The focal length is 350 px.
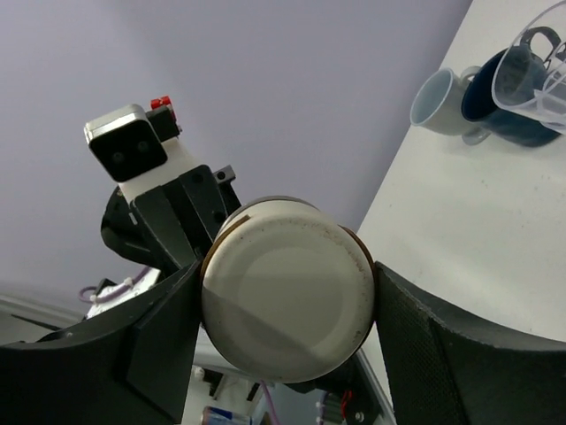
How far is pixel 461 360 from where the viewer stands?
6.4 cm

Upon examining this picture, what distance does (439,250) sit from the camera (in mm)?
496

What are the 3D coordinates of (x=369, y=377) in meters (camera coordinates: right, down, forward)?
(0.122, 0.245, 0.531)

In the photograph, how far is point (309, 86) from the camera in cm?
70.7

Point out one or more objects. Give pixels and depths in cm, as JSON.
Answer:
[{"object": "cup", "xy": [286, 301], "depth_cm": 11.9}]

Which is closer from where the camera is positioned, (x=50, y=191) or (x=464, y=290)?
(x=464, y=290)

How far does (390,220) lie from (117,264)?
0.59m

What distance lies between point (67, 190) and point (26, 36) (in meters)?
0.28

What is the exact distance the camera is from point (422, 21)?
698 millimetres

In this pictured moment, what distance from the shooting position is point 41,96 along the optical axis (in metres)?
0.65

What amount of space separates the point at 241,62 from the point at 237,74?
0.03 meters

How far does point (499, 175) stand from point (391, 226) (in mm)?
231

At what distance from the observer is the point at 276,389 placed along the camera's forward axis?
2.837ft

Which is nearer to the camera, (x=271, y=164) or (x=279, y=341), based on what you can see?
(x=279, y=341)

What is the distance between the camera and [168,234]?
0.22m

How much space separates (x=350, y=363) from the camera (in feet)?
1.85

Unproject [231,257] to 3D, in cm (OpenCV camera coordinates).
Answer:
(-2.0, 1.3, 11.6)

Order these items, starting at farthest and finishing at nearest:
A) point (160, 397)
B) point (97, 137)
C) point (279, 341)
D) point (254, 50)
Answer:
point (254, 50), point (97, 137), point (279, 341), point (160, 397)
